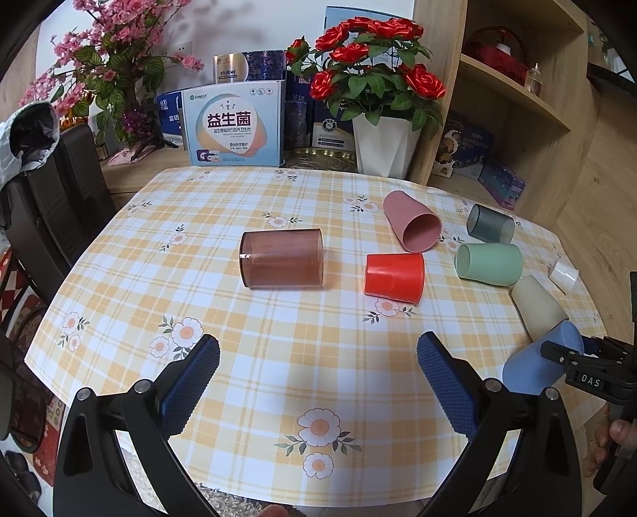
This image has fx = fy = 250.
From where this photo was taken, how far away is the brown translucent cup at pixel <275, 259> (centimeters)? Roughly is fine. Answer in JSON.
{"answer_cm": 26}
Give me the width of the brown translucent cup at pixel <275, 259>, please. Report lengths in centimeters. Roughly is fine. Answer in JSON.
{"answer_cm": 9}
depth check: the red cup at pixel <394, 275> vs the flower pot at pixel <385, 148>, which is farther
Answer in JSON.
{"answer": "flower pot"}
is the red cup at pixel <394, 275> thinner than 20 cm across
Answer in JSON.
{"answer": true}
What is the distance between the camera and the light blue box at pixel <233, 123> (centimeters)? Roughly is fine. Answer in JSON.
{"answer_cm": 53}
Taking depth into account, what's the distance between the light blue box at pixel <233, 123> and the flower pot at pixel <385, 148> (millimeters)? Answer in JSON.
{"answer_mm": 384}
